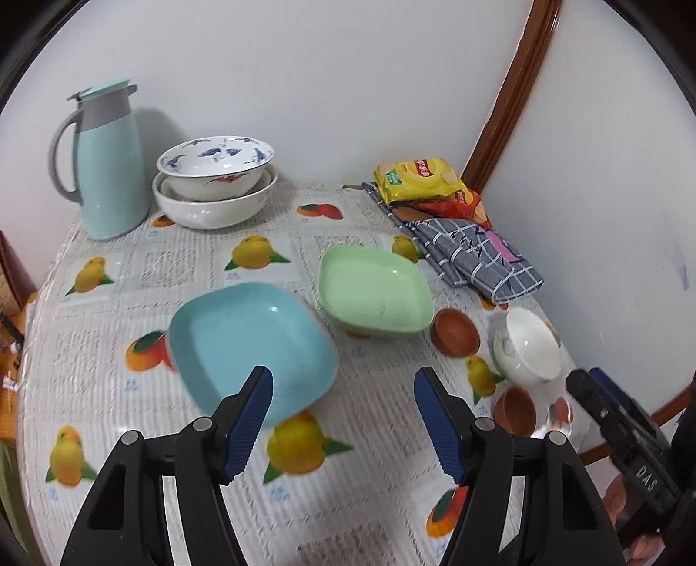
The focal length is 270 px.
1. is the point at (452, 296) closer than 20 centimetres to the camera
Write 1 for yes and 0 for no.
0
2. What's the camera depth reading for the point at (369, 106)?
44.1 centimetres
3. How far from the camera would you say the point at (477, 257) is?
44.5 centimetres
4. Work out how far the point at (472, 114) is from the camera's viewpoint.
51.6 centimetres
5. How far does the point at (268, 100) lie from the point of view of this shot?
36.3 centimetres
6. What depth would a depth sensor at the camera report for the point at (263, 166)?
32.3 centimetres
